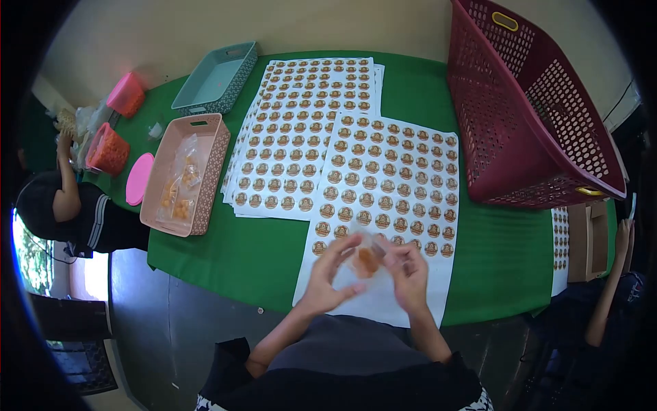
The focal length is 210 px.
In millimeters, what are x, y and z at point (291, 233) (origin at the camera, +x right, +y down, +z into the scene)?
(-90, 72, 434)

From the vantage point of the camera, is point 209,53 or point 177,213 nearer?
point 177,213

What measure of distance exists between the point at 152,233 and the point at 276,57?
2.346 ft

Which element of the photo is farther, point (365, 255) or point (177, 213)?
point (177, 213)

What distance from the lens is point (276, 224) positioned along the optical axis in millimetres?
442

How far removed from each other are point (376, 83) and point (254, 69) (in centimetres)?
41.8

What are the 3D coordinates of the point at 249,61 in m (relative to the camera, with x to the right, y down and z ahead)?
(-0.289, -0.469, 0.561)

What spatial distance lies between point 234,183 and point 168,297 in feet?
4.797

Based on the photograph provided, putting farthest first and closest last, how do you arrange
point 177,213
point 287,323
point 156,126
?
point 156,126
point 177,213
point 287,323

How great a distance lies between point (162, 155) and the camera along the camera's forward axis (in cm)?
46.0

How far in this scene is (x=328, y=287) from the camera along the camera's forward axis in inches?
10.25

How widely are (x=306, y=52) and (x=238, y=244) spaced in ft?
2.135

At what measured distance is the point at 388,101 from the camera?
1.696 ft

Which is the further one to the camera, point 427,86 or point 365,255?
point 427,86

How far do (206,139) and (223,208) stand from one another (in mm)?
219

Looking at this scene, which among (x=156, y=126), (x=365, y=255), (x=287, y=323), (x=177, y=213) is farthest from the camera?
(x=156, y=126)

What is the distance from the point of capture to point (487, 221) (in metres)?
0.390

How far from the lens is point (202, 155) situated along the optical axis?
486 millimetres

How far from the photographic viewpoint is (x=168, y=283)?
1151 mm

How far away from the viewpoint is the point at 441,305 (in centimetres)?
36.5

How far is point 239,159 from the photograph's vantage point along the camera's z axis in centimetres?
48.8

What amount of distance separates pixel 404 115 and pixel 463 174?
21.5 centimetres

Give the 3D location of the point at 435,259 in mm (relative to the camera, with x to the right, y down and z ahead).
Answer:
(217, 129, 396)
